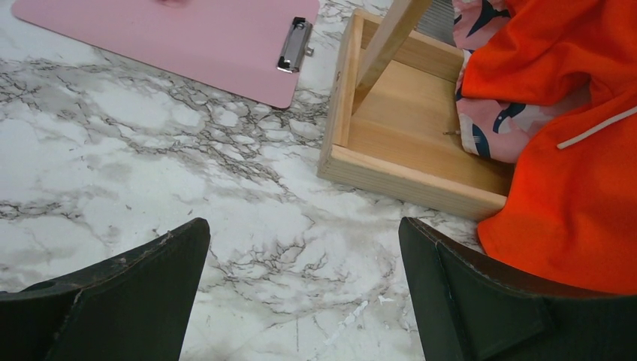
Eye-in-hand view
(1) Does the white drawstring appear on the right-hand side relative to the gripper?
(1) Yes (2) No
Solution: (1)
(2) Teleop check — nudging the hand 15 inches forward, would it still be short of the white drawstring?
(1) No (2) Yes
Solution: (1)
